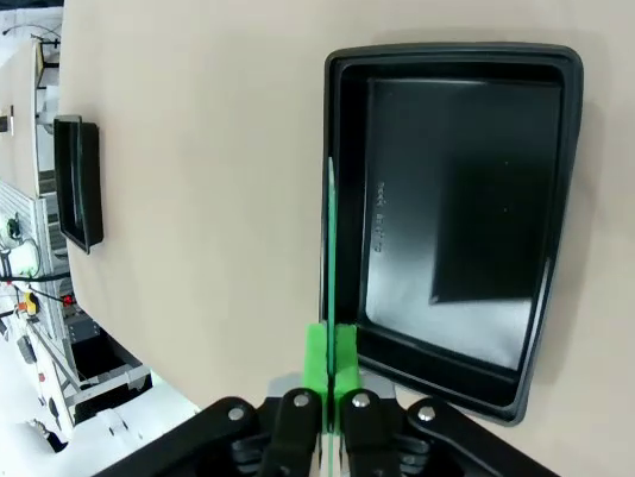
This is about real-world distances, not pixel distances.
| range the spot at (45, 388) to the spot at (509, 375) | 220.1cm |
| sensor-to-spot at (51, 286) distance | 148.5cm |
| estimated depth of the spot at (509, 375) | 22.2cm |
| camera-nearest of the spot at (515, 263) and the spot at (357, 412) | the spot at (357, 412) |
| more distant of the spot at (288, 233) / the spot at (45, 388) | the spot at (45, 388) |
